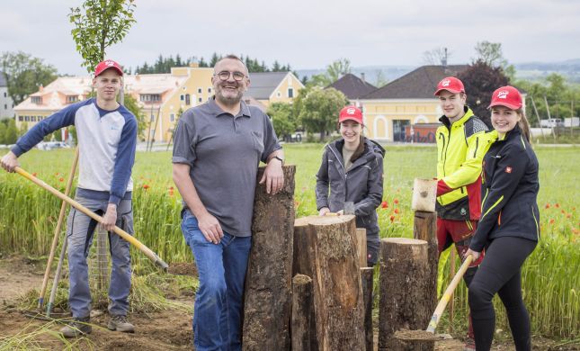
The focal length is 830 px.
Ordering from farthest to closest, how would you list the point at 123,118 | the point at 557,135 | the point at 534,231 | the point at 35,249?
the point at 557,135
the point at 35,249
the point at 123,118
the point at 534,231

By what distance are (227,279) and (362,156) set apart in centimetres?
142

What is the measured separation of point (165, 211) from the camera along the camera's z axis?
8.43m

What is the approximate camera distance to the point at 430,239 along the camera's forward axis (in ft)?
18.1

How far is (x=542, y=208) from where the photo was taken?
13844 mm

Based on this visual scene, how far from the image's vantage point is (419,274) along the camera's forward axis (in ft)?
15.9

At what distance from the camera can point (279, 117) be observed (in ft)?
218

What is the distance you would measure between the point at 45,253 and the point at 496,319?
498cm

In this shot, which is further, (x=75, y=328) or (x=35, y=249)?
(x=35, y=249)

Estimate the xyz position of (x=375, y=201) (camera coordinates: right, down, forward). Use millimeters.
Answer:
(599, 180, 5816)

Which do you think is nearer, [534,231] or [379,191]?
[534,231]

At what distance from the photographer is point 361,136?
5996 mm

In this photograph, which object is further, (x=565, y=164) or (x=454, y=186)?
(x=565, y=164)

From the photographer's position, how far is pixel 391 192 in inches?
562

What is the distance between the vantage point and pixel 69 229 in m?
5.80

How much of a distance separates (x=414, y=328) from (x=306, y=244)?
2.73ft

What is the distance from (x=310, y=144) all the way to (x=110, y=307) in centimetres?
5155

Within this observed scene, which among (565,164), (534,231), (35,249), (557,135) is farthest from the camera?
(557,135)

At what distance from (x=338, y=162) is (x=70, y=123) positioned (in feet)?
6.32

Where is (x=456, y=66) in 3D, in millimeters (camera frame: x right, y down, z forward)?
(15321, -10062, 76375)

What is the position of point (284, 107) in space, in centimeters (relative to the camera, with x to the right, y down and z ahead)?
(-46, -574, 7006)

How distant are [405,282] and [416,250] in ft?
0.66

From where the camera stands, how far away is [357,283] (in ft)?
15.0
